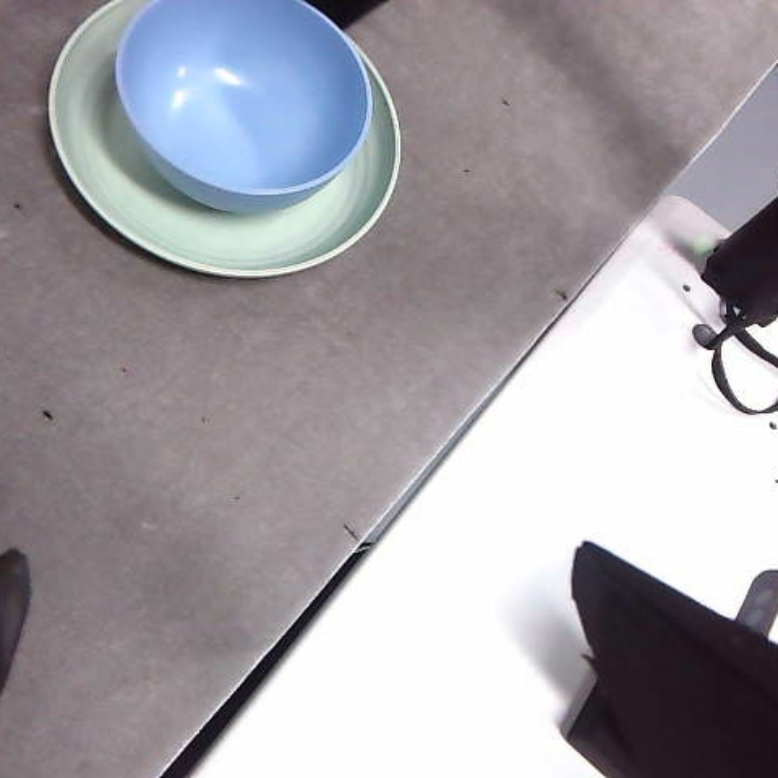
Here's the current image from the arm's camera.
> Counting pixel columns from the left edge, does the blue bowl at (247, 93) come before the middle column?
yes
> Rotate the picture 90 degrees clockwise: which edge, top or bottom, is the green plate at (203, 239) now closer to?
top
